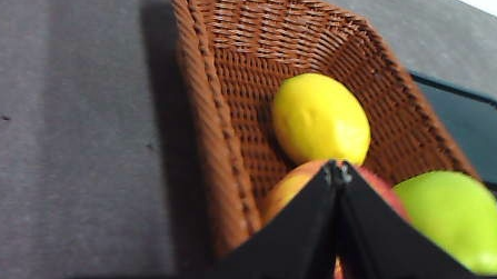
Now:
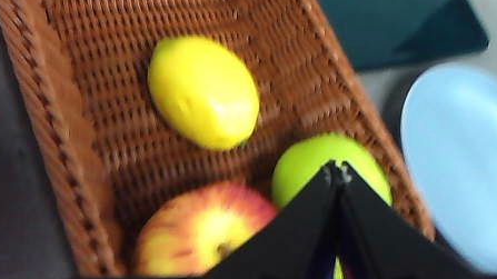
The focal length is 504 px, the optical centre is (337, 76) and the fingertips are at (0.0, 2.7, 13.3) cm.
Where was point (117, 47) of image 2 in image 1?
[243, 92]
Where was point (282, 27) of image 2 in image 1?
[383, 106]
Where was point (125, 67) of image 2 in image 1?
[250, 107]
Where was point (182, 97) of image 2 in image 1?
[307, 109]
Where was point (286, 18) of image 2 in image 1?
[387, 98]
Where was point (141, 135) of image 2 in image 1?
[264, 158]
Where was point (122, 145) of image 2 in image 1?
[253, 159]
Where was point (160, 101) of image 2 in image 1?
[285, 118]
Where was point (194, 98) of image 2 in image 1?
[317, 110]
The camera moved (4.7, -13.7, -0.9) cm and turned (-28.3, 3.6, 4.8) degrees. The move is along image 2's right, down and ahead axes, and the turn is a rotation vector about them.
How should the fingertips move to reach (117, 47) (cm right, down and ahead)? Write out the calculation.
In image 1: (243, 92)
Lens distortion: small
With the camera's turn undone = (243, 92) rotated by (28.3, -3.6, -4.8) degrees = (187, -166)
Disparity in y = -166 - 47 = -213 px
Pixels from centre = -166 - 76 = -242 px
Depth = (focal length * move down - pixels from centre * move ahead) / disparity = (504 * (-13.7) - (-242) * (-0.9)) / (-213) = (-6904.8 - 217.8) / (-213) = -7122.6 / (-213) = 33.4 cm
Right of the camera = (x - centre x) * depth / focal length = (117 - 337) * 33.4 / 504 = -14.6 cm
Down from the camera = (y - centre y) * depth / focal length = (47 - 76) * 33.4 / 504 = -1.9 cm
Offset = (right, down, depth) - fingertips = (-14.6, -1.9, 33.4) - (0.0, 2.7, 13.3) = (-14.6, -4.6, 20.1) cm
Between the fingers? no
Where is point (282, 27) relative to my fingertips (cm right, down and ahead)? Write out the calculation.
In image 1: (383, 106)
Lens distortion: small
With the camera's turn undone = (383, 106) rotated by (28.3, -3.6, -4.8) degrees = (345, -160)
Disparity in y = -160 - 27 = -187 px
Pixels from centre = -160 - 76 = -236 px
Depth = (focal length * move down - pixels from centre * move ahead) / disparity = (504 * (-13.7) - (-236) * (-0.9)) / (-187) = (-6904.8 - 212.4) / (-187) = -7117.2 / (-187) = 38.1 cm
Right of the camera = (x - centre x) * depth / focal length = (282 - 337) * 38.1 / 504 = -4.2 cm
Down from the camera = (y - centre y) * depth / focal length = (27 - 76) * 38.1 / 504 = -3.7 cm
Offset = (right, down, depth) - fingertips = (-4.2, -3.7, 38.1) - (0.0, 2.7, 13.3) = (-4.2, -6.4, 24.8) cm
Between the fingers? no
